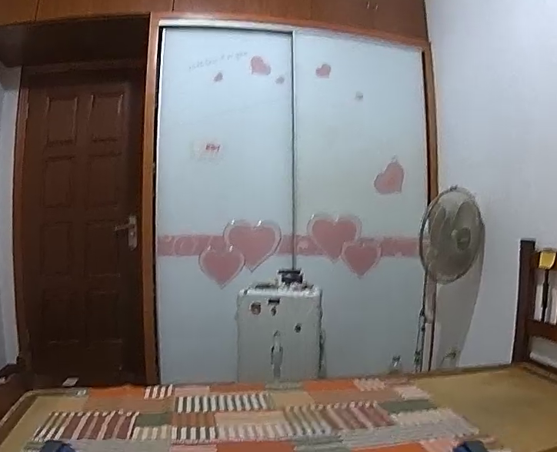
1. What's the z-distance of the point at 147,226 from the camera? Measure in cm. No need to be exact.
220
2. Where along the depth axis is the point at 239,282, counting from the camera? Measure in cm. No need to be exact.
233
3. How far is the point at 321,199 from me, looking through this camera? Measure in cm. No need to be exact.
243
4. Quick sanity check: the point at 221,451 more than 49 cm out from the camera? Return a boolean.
True
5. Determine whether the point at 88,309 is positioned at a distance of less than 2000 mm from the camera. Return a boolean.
False
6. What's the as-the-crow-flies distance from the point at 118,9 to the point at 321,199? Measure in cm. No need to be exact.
148
